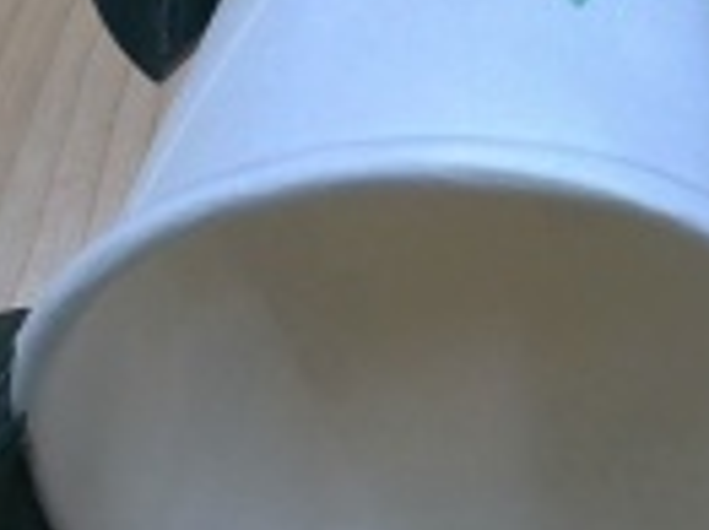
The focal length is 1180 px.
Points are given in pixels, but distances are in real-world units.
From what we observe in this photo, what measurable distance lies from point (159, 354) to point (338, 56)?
0.02m

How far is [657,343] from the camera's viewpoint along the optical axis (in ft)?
0.23

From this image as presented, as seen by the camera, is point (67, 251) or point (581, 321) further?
point (67, 251)

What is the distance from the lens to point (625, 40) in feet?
0.23

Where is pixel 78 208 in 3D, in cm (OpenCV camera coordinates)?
(-5.1, -1.0, 21.9)

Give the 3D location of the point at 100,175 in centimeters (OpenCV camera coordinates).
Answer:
(-4.8, -1.6, 22.4)

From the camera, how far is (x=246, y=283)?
2.81 inches

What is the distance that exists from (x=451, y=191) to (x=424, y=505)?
0.03 m

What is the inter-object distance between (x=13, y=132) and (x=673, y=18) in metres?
0.18

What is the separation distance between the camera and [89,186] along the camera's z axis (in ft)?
0.73

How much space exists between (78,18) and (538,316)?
203mm

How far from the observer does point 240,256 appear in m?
0.07

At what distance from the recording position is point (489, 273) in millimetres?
68

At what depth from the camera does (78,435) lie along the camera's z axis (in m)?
0.08

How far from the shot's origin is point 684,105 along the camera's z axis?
0.221ft

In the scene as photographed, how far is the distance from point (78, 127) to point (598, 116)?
0.18 metres

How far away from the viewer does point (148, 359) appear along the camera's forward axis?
75 millimetres

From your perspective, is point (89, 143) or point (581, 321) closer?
point (581, 321)

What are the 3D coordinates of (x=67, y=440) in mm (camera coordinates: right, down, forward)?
(-19, 12, 79)
